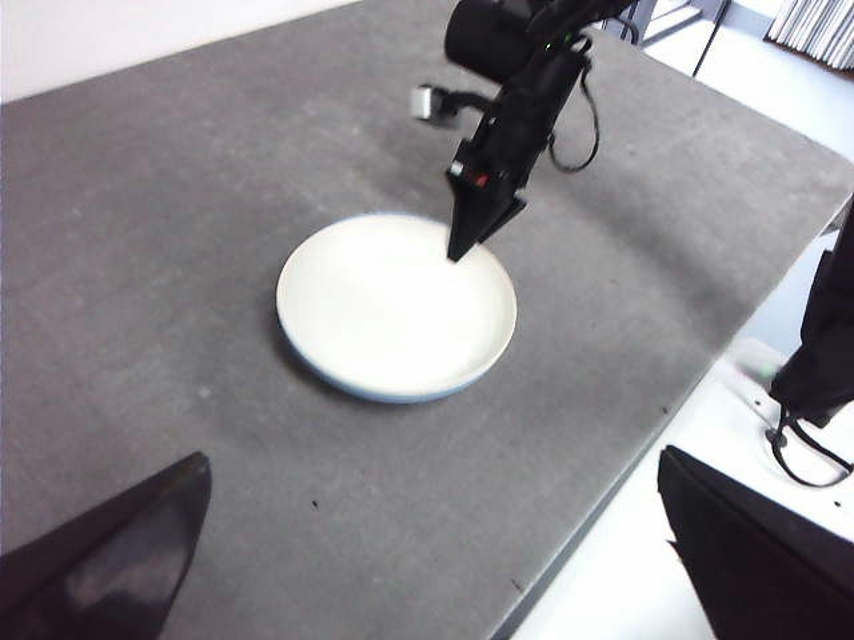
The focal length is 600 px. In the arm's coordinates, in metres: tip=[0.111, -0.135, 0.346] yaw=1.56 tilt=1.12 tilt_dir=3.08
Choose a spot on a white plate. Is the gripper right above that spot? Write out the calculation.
White plate: pixel (395, 323)
Spot straight below the gripper: below the image
Error right in the image ≈ -0.011 m
Error up in the image ≈ 0.326 m
Image right, in the arm's axes = (cos(yaw), sin(yaw)) = (cos(1.56), sin(1.56)) = (0.011, 1.000)
Image up, in the arm's axes = (-sin(yaw), cos(yaw)) = (-1.000, 0.011)
Move = error right · image right + error up · image up = -0.011 · (0.011, 1.000) + 0.326 · (-1.000, 0.011) = (-0.326, -0.007) m
New position = tip + move = (0.111, -0.135) + (-0.326, -0.007) = (-0.215, -0.142) m
Length of the move = √((-0.326)² + (-0.007)²) = 0.326 m
Lined up (within 0.02 m)? 0.326 ≥ 0.02, so no
